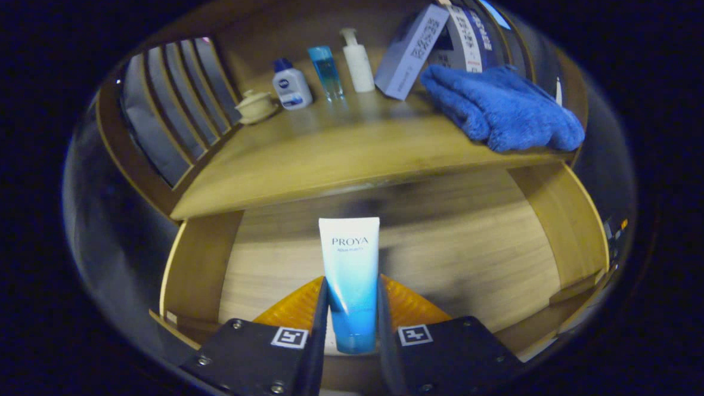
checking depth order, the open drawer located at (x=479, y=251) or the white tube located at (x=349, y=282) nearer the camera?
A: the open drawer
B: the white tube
B: the white tube

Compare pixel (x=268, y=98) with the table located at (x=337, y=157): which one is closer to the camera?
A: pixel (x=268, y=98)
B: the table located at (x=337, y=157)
B: the table located at (x=337, y=157)

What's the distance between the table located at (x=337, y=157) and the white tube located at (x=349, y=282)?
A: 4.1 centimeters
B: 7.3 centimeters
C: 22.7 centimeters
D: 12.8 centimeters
D: 12.8 centimeters

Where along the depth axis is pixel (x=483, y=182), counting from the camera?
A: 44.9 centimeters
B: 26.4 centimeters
B: 26.4 centimeters

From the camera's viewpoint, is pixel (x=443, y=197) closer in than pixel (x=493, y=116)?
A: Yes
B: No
B: No

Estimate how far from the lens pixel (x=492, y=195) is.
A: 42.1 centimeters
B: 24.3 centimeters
B: 24.3 centimeters

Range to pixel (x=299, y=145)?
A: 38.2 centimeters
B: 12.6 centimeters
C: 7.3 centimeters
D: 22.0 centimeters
D: 22.0 centimeters

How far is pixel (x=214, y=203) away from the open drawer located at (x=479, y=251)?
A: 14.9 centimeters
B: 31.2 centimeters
B: 31.2 centimeters

